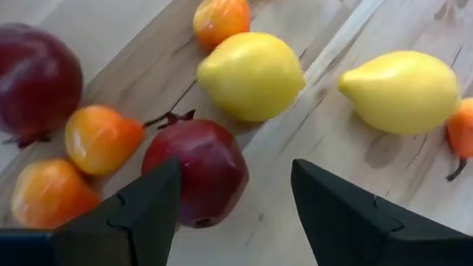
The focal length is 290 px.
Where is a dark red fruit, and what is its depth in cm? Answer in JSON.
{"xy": [199, 171], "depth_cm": 11.0}
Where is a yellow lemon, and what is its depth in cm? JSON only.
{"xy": [251, 75], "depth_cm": 12.8}
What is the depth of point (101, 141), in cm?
12.7
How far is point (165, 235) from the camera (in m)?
0.086
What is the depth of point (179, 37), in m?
0.164
